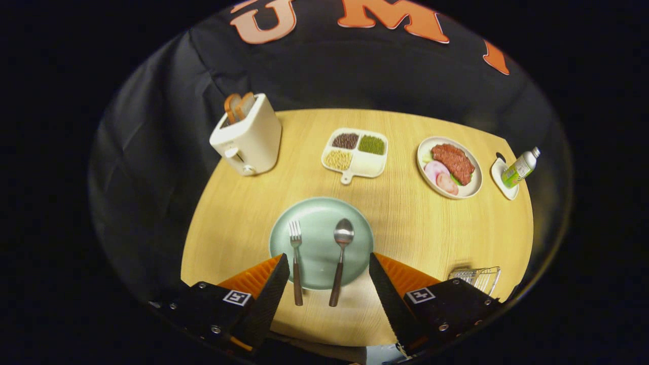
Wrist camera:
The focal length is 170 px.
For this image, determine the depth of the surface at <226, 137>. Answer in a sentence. The surface at <226, 137> appears at a camera distance of 28.2 cm.
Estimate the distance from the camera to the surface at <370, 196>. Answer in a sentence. The surface at <370, 196> has a depth from the camera of 36.1 cm.
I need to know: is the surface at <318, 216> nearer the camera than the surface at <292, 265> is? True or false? false
